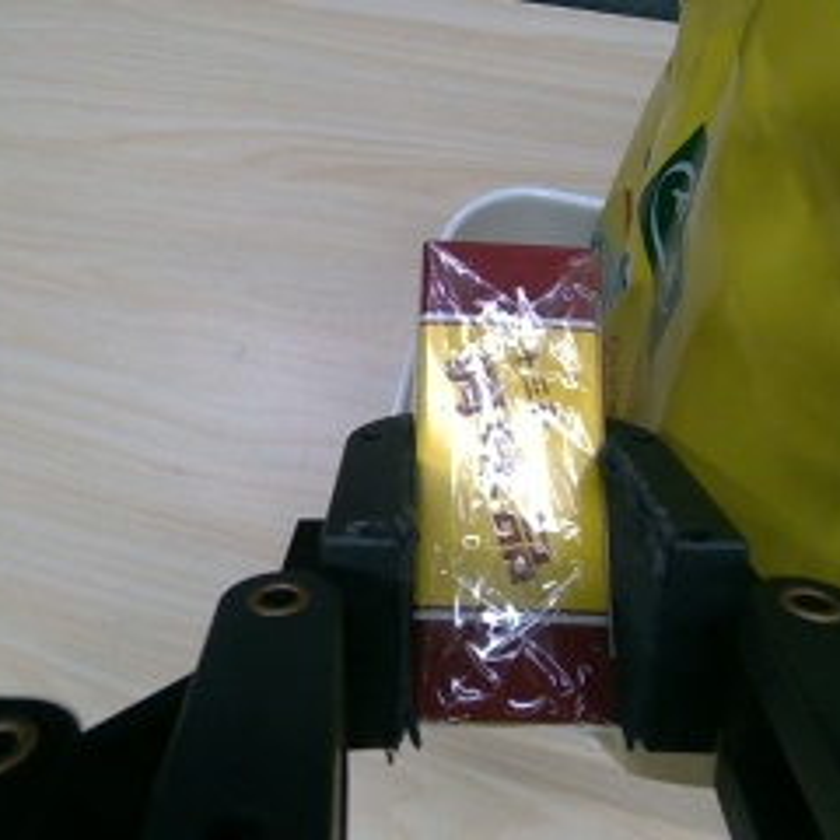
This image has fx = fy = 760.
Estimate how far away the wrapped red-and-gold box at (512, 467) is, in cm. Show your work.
Physical size ≈ 6.5 cm
Opposite edges: (512, 246), (512, 722)
Apparent size = 722 − 246 = 476 px
Distance = focal length × physical size / apparent size = 760 × 6.5 / 476 = 10.4 cm
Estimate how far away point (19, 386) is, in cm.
30.5
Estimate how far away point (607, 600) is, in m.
0.092
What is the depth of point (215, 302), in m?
0.314
